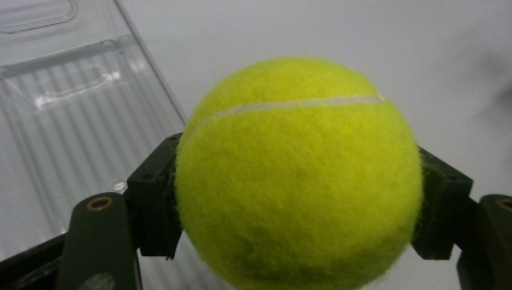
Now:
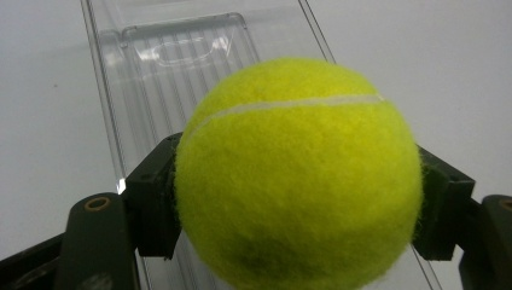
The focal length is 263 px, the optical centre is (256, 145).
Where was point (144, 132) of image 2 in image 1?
[26, 163]
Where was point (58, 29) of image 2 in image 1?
out of view
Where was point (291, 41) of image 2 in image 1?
[166, 57]
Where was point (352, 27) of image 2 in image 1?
[222, 36]
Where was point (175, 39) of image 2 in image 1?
[50, 73]
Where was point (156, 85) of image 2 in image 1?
[35, 117]
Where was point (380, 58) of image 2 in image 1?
[250, 59]
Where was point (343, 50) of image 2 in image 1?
[216, 57]
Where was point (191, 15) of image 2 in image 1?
[65, 47]
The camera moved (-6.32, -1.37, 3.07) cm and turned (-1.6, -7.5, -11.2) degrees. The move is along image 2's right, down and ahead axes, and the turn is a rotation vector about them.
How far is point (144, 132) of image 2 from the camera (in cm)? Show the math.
In image 1: (26, 163)
Lens distortion: small
With the camera's turn undone = (26, 163) rotated by (1.6, 7.5, 11.2) degrees = (82, 117)
Shift in x = 82 - 144 = -62 px
Pixels from centre = 82 - 256 = -174 px
Depth = (focal length * move right - pixels from centre * move ahead) / shift = (263 * (-6.32) - (-174) * 3.07) / (-62) = (-1662.16 - (-534.18)) / (-62) = -1127.98 / (-62) = 18.2 cm
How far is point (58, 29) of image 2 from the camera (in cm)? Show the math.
In image 1: out of view, so can't triangulate
Depth ≈ 19.2 cm
